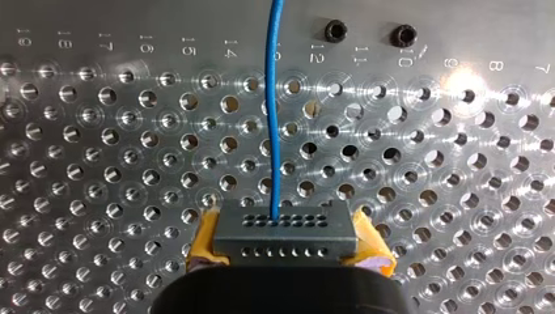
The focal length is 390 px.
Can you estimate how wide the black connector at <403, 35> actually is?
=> About 11 millimetres.
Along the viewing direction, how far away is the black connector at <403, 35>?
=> About 176 millimetres.
